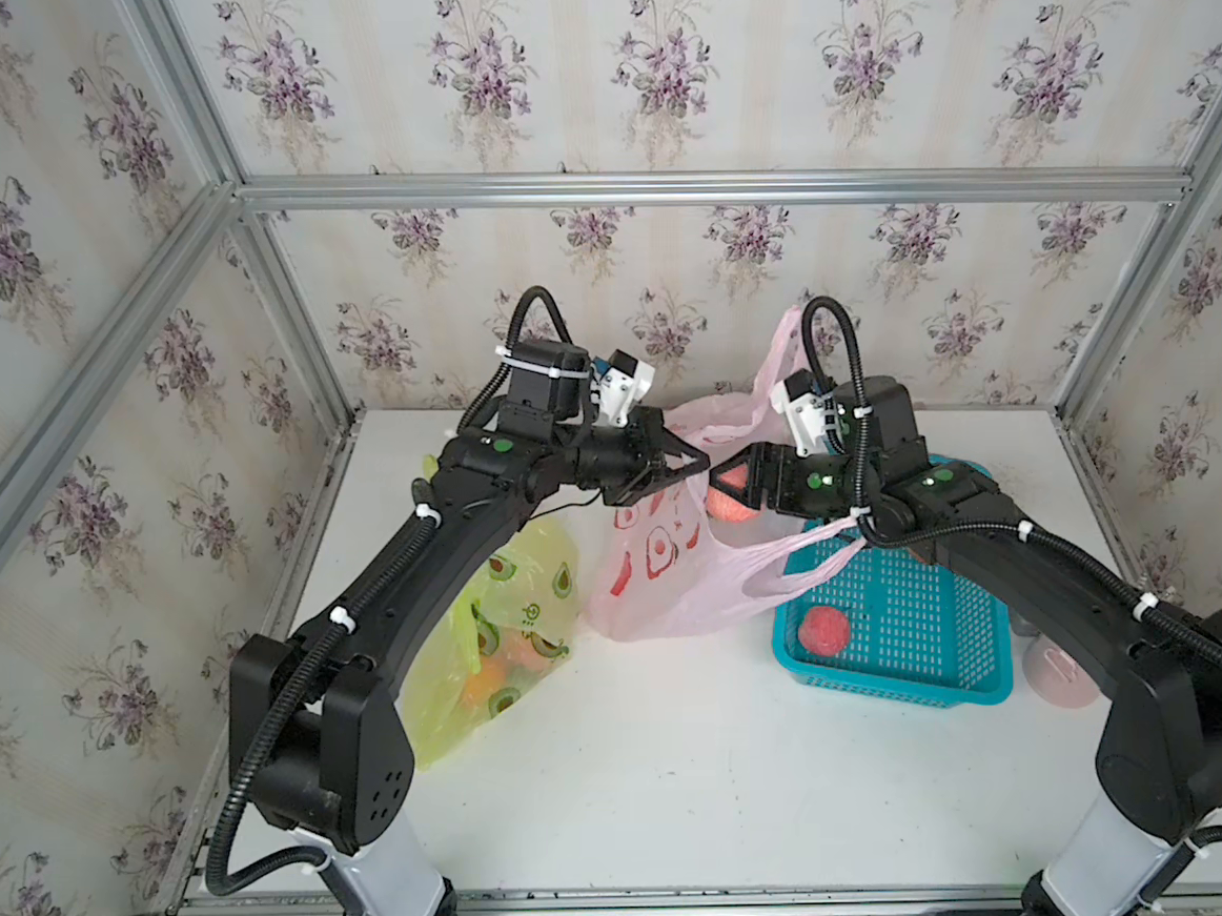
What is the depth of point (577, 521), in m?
1.080
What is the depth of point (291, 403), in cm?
111.5
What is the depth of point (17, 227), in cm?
66.7
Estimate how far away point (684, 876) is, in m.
0.799
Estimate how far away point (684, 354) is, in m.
1.186
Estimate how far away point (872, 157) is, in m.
0.969
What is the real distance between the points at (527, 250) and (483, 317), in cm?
13.3
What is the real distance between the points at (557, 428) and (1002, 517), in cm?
37.7
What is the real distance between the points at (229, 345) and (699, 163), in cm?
62.0
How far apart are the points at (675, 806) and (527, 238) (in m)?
0.742
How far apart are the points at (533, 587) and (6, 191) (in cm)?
57.9
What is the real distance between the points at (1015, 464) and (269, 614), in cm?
108.9
